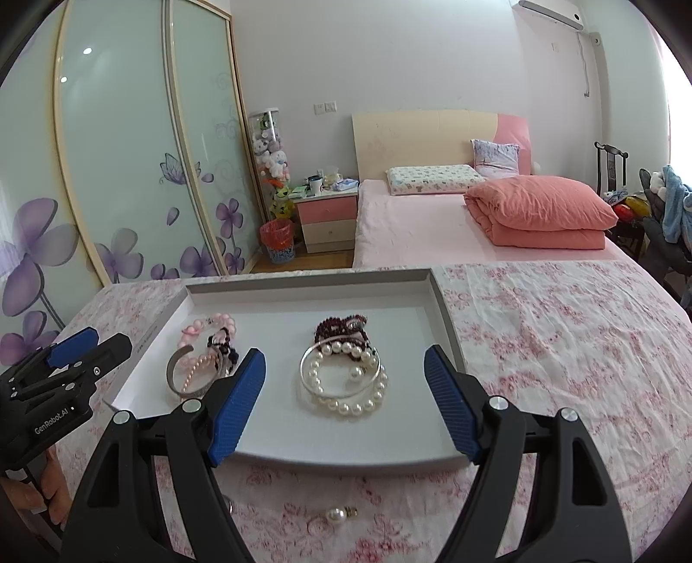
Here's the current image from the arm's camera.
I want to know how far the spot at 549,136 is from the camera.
1628 millimeters.
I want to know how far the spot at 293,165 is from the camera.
2078 millimeters.
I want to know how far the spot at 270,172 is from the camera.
1917 millimeters.
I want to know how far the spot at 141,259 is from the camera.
972 millimeters.
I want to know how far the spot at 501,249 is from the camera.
963 millimeters.
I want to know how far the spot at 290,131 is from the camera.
1920 millimeters.
